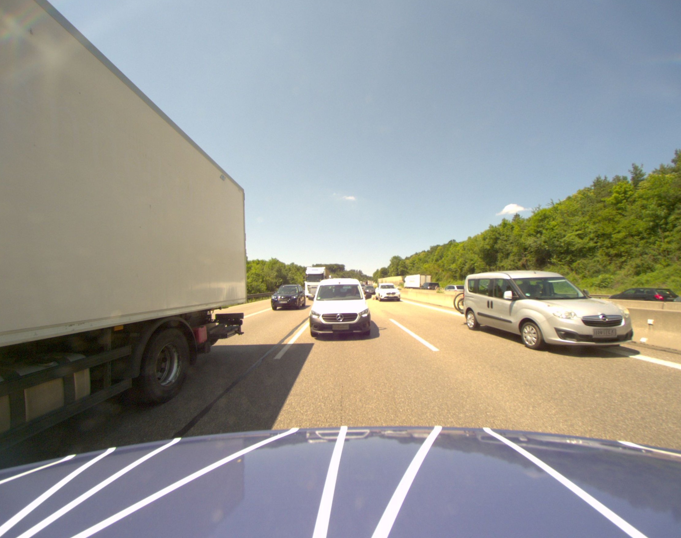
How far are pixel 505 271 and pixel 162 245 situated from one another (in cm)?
7016

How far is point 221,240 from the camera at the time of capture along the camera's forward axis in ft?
18.5

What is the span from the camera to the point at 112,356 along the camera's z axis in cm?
315

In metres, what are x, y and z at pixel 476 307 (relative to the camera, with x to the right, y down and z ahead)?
(4.11, 1.20, 8.28)

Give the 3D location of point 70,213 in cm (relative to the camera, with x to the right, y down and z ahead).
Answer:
(-240, -48, 256)

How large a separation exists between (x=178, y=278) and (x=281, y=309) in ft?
53.8

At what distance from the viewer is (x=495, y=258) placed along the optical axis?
68.4 meters

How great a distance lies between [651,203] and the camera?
33513 millimetres

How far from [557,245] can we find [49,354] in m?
57.9

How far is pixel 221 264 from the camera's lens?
5.55 meters

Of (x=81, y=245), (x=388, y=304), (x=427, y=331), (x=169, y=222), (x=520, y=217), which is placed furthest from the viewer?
(x=520, y=217)

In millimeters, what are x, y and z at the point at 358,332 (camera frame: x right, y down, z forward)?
(502, 1744, 7424)

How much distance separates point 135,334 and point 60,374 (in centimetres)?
69

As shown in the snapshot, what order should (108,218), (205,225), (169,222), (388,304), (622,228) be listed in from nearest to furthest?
(108,218) < (169,222) < (205,225) < (388,304) < (622,228)

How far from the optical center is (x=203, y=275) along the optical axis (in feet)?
15.8

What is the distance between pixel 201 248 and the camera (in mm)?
4818

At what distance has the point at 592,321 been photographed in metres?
5.35

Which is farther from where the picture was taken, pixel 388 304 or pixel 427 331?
pixel 388 304

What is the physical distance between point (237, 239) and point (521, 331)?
6.86 meters

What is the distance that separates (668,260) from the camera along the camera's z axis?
1174 inches

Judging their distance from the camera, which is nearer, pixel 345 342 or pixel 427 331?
pixel 345 342

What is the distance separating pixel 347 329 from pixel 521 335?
167 inches

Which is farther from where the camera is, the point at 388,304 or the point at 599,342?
the point at 388,304
